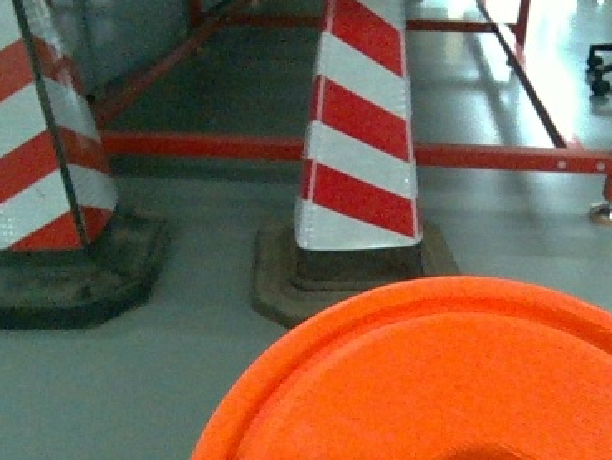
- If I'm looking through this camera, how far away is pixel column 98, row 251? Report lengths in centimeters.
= 117.2
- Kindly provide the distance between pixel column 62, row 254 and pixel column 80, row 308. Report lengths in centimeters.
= 10.3
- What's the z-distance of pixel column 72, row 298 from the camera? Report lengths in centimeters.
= 108.6
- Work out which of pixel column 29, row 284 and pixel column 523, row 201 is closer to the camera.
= pixel column 29, row 284
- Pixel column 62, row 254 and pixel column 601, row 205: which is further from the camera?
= pixel column 601, row 205
